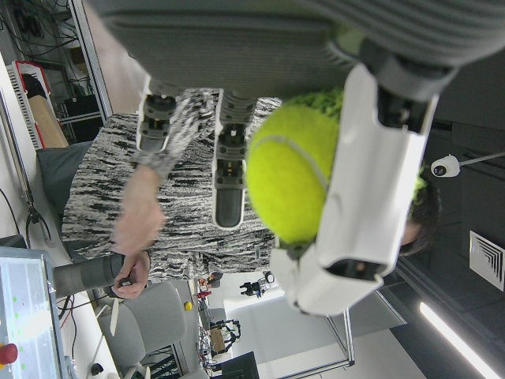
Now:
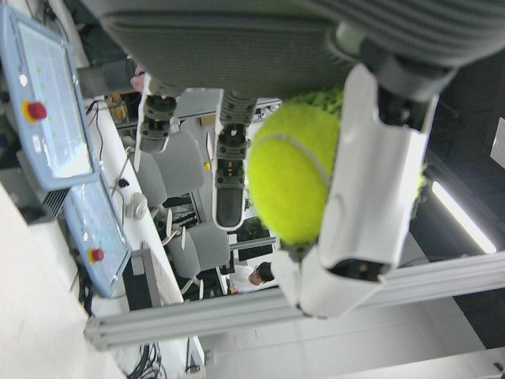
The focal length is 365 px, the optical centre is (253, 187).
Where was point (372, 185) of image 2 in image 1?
moved
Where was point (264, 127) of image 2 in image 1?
moved
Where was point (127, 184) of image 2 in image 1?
[101, 369]
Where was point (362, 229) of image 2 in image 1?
moved
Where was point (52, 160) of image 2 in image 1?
out of view
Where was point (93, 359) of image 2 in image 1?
out of view
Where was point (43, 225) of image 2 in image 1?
out of view
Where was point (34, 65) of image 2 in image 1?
[10, 296]
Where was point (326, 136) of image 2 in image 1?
moved
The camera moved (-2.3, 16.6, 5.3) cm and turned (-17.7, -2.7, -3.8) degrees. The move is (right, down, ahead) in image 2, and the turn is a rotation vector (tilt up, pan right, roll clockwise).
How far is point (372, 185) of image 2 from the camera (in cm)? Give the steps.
Match in image 1: it moved, so can't triangulate
Depth by eye ~ 7.8 cm
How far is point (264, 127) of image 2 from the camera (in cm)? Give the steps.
Match in image 1: it moved, so can't triangulate
Depth by eye ~ 11.1 cm
